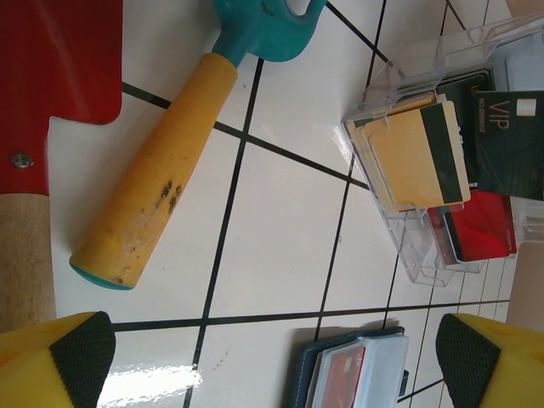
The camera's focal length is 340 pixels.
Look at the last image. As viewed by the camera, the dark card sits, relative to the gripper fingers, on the right.
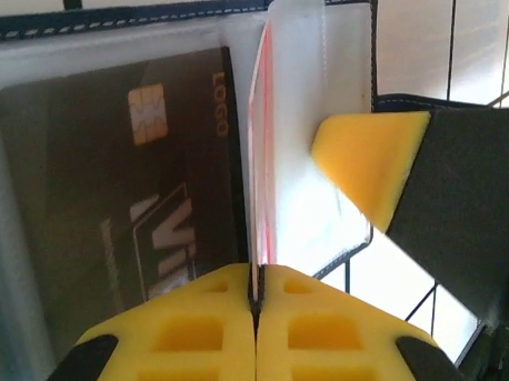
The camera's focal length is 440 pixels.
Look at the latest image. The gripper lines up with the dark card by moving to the left.
